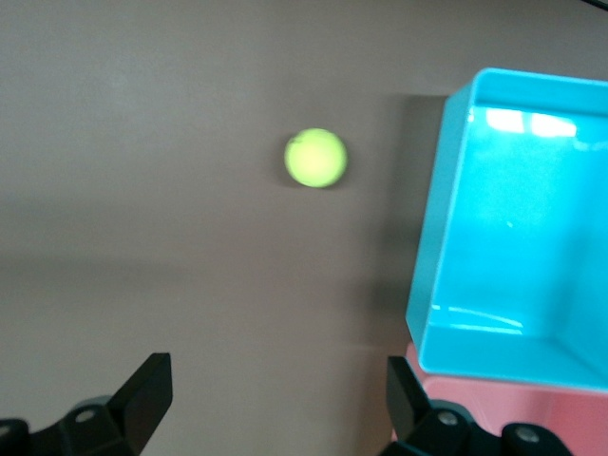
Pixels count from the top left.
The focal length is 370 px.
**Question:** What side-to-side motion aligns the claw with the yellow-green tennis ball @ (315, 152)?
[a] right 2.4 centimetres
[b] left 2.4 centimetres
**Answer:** [a] right 2.4 centimetres

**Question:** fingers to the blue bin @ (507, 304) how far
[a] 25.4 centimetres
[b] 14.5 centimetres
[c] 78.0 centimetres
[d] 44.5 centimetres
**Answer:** [d] 44.5 centimetres

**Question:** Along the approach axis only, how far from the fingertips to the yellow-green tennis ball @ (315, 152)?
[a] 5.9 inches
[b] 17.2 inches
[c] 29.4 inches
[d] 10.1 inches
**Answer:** [d] 10.1 inches

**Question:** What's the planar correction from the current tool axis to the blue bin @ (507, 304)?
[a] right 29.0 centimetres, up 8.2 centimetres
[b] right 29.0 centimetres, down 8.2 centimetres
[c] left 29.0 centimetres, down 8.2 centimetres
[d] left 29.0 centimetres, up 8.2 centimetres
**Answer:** [b] right 29.0 centimetres, down 8.2 centimetres

